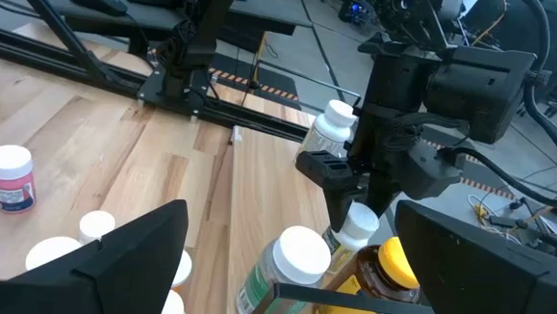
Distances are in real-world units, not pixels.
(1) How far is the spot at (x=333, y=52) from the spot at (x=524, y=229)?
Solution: 309.9 cm
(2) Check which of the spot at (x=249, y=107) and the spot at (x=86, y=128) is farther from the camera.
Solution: the spot at (x=249, y=107)
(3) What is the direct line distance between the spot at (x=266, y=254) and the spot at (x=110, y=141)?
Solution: 36.2 cm
